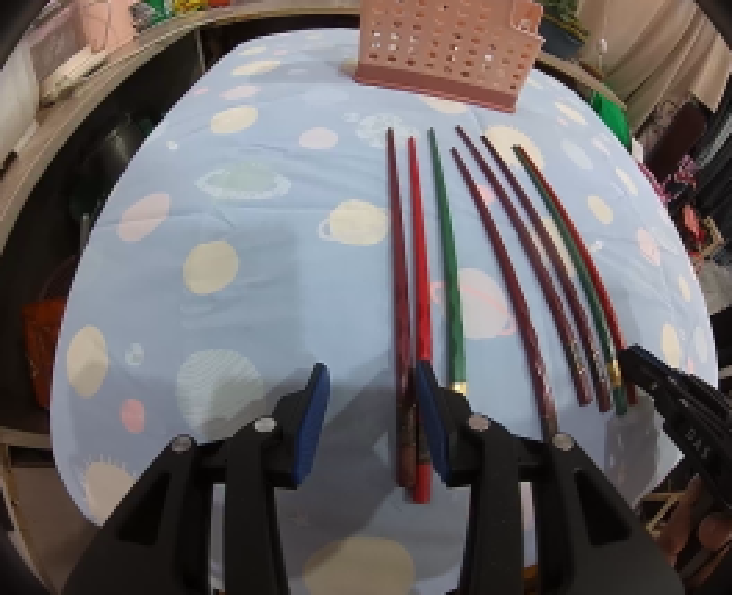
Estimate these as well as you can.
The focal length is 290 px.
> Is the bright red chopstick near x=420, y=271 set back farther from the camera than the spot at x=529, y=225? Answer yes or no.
No.
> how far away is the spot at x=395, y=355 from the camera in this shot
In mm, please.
136
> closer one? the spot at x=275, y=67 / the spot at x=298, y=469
spot at x=298, y=469
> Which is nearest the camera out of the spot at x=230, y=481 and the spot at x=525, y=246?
spot at x=230, y=481
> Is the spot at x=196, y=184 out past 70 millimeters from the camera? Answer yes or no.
Yes.
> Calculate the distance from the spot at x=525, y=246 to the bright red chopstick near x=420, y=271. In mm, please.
80
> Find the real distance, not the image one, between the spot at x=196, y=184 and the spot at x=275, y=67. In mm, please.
218
